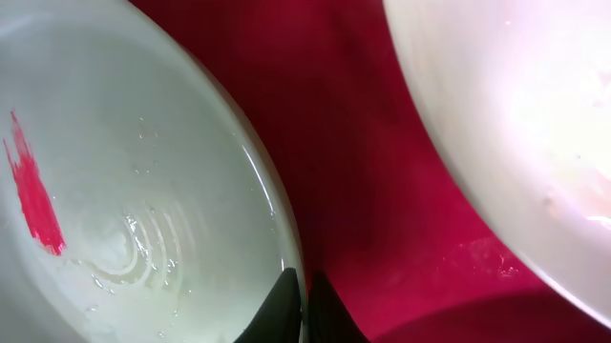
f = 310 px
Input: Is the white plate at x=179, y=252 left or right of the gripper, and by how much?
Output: 4.7 centimetres to the left
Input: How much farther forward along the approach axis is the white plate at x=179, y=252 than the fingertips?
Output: 2.2 centimetres
